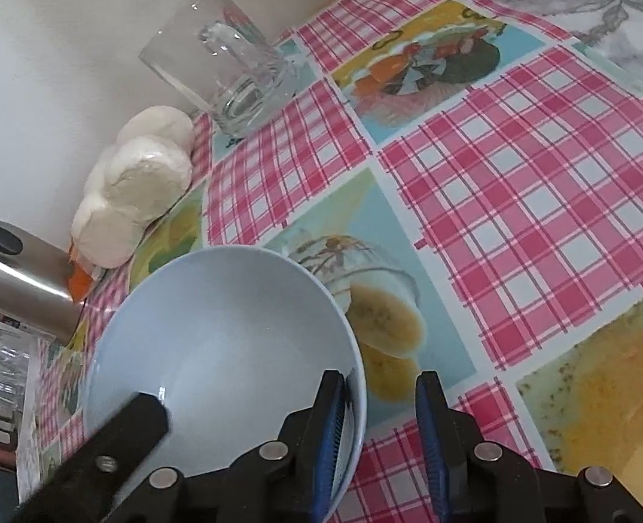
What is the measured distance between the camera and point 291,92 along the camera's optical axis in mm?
278

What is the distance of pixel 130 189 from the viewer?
288 millimetres

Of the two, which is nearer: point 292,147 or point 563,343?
point 563,343

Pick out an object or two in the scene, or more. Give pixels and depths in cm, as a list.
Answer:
- pale blue bowl [226,342]: 16.2 cm

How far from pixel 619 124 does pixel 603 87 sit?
0.087 ft

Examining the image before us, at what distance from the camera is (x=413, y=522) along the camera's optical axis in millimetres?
104

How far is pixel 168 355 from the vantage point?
165 mm

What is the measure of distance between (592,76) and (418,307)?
145mm

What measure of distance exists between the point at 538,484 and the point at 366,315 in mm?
101

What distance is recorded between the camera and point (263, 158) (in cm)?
25.1

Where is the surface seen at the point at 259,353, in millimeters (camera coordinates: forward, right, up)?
(155, -27, -39)

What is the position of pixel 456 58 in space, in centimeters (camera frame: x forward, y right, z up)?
(18.3, 7.5, 12.2)

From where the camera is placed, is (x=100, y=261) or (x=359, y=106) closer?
(x=359, y=106)

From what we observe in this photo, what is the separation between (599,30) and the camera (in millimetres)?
134

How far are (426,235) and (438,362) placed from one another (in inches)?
2.11

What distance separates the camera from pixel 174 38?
21.4 centimetres

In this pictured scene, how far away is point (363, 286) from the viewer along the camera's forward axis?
0.159 metres

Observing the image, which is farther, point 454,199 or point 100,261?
point 100,261
